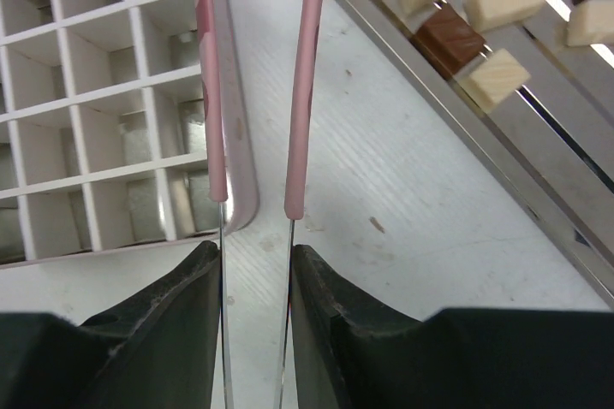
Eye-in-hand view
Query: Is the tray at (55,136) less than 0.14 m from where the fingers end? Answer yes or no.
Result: no
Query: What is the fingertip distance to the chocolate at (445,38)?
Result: ~0.169 m
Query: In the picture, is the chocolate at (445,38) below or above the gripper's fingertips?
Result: above
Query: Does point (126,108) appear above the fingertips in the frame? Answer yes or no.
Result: yes
